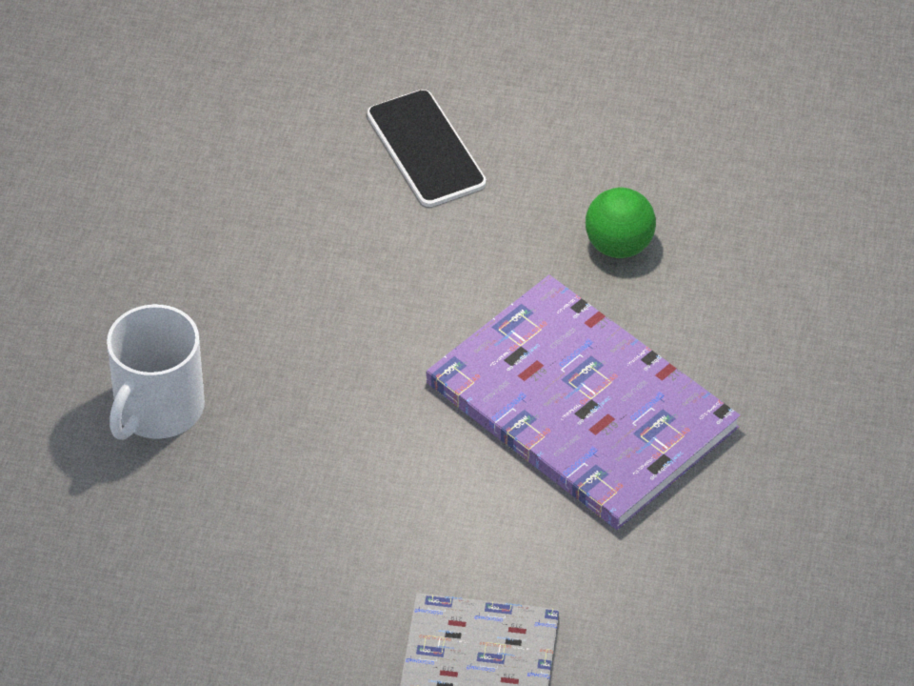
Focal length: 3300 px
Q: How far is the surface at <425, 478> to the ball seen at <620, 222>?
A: Best guess: 0.32 m.
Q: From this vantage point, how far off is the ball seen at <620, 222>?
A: Looks like 3.07 m.
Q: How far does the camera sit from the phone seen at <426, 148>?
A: Roughly 3.20 m from the viewpoint.
